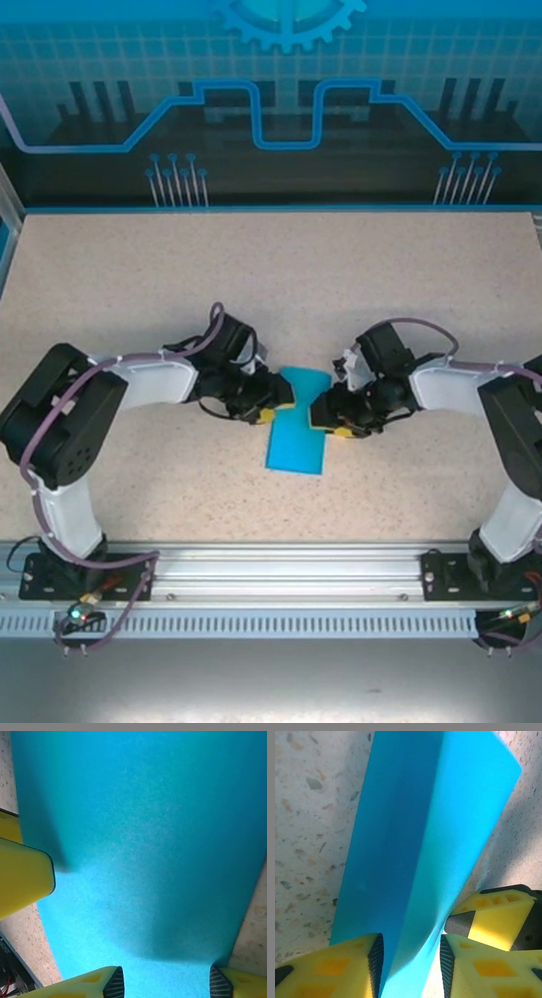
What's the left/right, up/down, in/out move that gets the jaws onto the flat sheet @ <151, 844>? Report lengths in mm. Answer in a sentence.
6 mm left, 46 mm up and 16 mm forward to get there.
